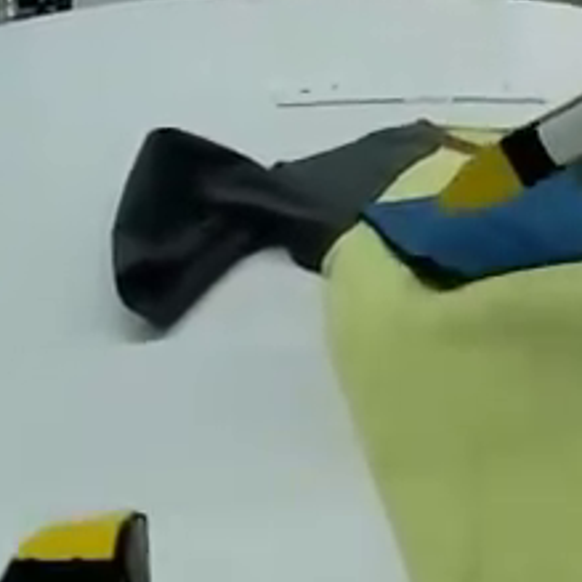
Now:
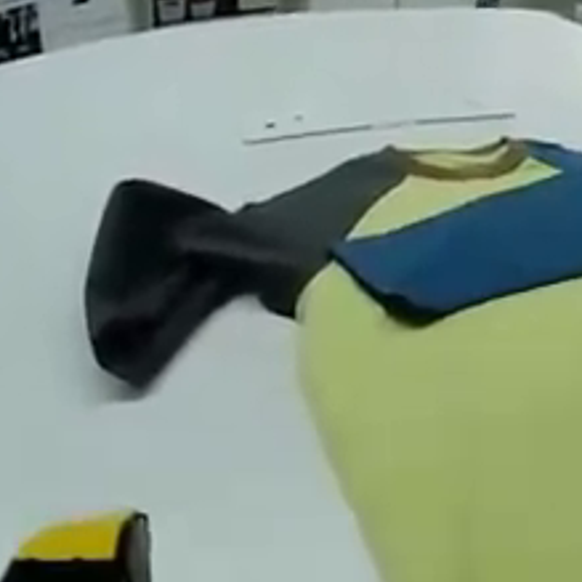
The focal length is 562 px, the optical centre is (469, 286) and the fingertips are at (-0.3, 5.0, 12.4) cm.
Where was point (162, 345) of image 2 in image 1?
[188, 288]
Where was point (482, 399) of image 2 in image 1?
[503, 365]
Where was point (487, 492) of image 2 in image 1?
[504, 457]
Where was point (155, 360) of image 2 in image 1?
[181, 302]
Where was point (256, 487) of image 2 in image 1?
[276, 437]
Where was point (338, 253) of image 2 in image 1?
[368, 214]
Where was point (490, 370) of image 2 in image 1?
[512, 338]
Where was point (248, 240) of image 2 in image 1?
[280, 194]
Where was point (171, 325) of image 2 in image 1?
[199, 270]
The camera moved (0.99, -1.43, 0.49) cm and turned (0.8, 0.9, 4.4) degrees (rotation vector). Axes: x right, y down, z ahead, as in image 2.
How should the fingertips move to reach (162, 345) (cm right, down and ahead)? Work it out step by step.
In image 1: (188, 288)
Lens distortion: too large to triangulate
Depth: about 27.3 cm
Right of the camera: about -16.8 cm
Down from the camera: about 3.2 cm
From the fingertips = (right, down, depth) - fingertips = (-16.8, 3.2, 27.3) - (-0.3, 5.0, 12.4) = (-16.5, -1.8, 14.9) cm
Between the fingers? no
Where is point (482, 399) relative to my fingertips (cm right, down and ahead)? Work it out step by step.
In image 1: (503, 365)
Lens distortion: small
Corrected for the turn = (503, 365) rotated by (-0.8, -0.9, -4.4) degrees = (500, 370)
Shift in y = 370 - 399 = -29 px
Pixels from centre = 370 - 286 = 84 px
Depth = (focal length * move down - pixels from centre * move ahead) / shift = (562 * (-1.43) - 84 * 0.49) / (-29) = (-803.66 - 41.16) / (-29) = -844.82 / (-29) = 29.1 cm
Right of the camera = (x - centre x) * depth / focal length = (482 - 469) * 29.1 / 562 = 0.7 cm
Down from the camera = (y - centre y) * depth / focal length = (399 - 286) * 29.1 / 562 = 5.9 cm
From the fingertips = (right, down, depth) - fingertips = (0.7, 5.9, 29.1) - (-0.3, 5.0, 12.4) = (1.0, 0.9, 16.7) cm
Between the fingers? no
